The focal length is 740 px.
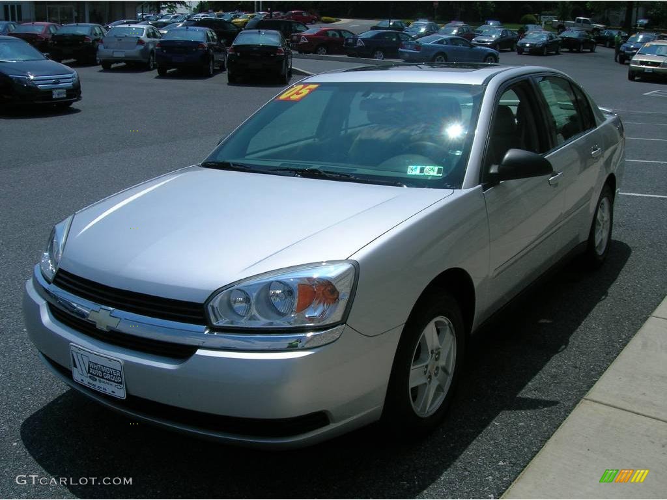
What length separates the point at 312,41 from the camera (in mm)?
35531

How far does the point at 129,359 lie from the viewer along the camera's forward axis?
9.30 ft

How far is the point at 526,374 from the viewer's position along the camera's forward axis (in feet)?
13.5

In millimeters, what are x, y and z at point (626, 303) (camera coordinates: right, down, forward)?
(2067, 375, 5254)

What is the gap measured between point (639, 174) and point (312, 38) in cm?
2760

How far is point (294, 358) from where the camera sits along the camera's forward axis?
267 cm

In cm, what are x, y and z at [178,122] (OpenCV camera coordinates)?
(-298, -246, 1428)

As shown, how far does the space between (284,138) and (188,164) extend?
5757mm

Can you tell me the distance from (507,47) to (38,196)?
41.0m

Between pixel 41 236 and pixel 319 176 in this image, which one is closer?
pixel 319 176

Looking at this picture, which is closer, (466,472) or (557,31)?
(466,472)

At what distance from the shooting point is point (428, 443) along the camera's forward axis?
11.1 ft

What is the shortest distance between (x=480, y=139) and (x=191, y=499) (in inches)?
88.1

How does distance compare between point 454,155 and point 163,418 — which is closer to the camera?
point 163,418

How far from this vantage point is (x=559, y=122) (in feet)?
16.2

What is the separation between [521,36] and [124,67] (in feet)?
101

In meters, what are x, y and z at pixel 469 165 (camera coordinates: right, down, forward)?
(0.68, -0.42, 3.75)

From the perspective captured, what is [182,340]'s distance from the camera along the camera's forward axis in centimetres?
276

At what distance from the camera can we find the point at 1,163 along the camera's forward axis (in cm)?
1009

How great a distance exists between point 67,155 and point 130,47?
15.5 metres

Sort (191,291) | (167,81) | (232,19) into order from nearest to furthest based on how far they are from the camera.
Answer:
(191,291) < (167,81) < (232,19)

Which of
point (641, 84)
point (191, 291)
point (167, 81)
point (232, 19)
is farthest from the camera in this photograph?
point (232, 19)

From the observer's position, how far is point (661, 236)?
273 inches
